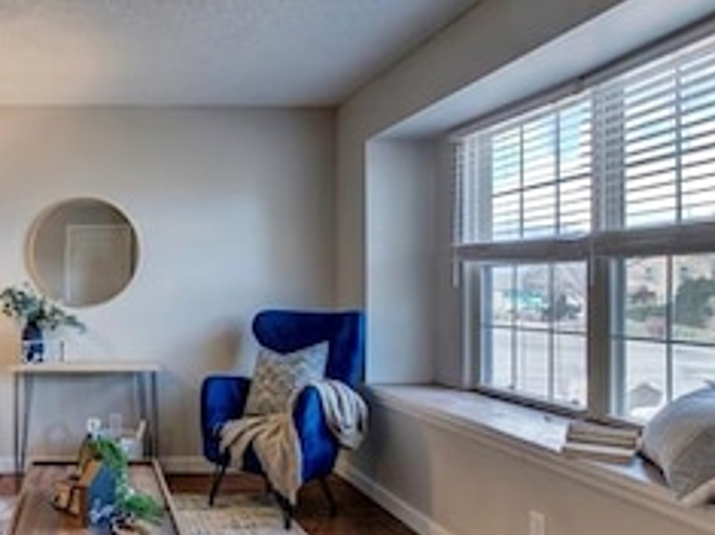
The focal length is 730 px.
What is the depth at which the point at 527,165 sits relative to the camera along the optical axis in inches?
150

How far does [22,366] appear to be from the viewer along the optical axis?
393cm

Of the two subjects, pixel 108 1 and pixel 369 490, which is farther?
pixel 369 490

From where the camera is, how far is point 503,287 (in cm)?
404

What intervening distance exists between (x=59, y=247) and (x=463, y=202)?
7.90 feet

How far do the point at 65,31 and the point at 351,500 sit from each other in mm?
2865

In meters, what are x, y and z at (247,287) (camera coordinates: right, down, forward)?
(-0.74, 0.13, 4.72)

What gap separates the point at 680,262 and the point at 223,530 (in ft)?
7.02

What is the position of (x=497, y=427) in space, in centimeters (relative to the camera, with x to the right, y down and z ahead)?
(48, 64, 319)

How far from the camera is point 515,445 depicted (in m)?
3.02

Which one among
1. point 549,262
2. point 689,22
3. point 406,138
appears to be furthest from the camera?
point 406,138

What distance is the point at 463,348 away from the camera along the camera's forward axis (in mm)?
4261

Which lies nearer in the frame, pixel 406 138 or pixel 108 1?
pixel 108 1

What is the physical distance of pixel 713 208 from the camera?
275cm

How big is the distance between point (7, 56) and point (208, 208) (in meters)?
1.67

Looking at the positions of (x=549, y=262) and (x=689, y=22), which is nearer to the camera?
(x=689, y=22)

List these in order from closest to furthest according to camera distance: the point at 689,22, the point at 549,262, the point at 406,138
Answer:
the point at 689,22, the point at 549,262, the point at 406,138

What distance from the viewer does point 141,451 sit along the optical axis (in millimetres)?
4378

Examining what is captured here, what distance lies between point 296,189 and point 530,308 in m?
1.70

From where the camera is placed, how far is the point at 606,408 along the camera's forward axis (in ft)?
10.5

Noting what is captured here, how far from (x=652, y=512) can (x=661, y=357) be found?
2.41ft

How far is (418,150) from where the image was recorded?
4.53 metres

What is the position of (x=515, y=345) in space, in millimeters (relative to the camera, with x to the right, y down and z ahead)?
(673, 380, 3921)
